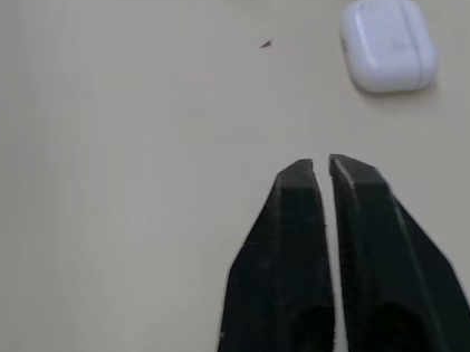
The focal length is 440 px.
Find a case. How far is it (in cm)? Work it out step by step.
Location: (386, 44)
Edges: (344, 50), (431, 39)
Apparent size = sqrt((431 - 344)^2 + (50 - 39)^2) = 88 px
Real size: about 4.2 cm
Distance from the camera = focal length * real size / apparent size = 440 * 4.2 / 88 = 21.0 cm
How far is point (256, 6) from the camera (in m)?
0.227
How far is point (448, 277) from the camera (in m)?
0.066
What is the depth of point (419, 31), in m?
0.212
